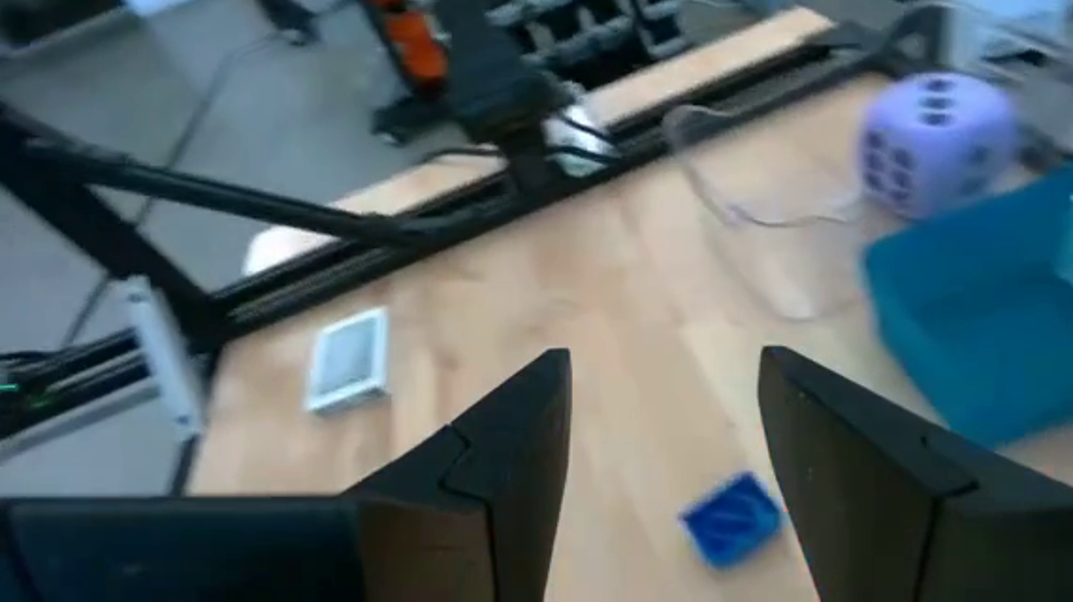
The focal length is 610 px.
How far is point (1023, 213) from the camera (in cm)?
37.9
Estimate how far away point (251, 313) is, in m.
0.608
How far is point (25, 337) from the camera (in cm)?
234.6
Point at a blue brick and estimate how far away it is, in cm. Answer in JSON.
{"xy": [731, 516], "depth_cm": 33.1}
